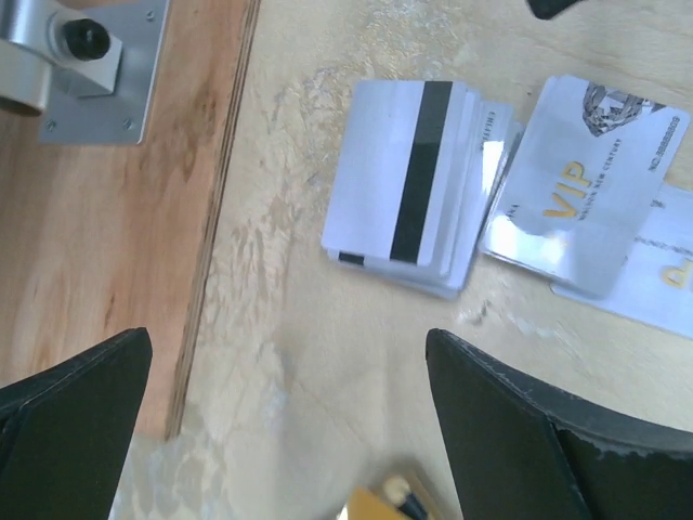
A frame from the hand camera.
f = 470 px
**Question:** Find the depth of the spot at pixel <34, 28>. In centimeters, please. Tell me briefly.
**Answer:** The camera is separated from the spot at pixel <34, 28> by 24.4 cm.

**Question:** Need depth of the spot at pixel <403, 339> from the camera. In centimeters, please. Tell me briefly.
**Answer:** Looking through the camera, the spot at pixel <403, 339> is about 22.9 cm away.

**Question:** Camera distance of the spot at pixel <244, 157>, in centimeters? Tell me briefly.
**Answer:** Looking through the camera, the spot at pixel <244, 157> is about 27.5 cm away.

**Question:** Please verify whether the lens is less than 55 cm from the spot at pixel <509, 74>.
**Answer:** yes

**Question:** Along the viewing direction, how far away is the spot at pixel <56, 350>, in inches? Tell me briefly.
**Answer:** The spot at pixel <56, 350> has a depth from the camera of 11.3 in.

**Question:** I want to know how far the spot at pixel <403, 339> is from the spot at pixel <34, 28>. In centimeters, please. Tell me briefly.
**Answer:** The distance from the spot at pixel <403, 339> to the spot at pixel <34, 28> is 26.1 cm.

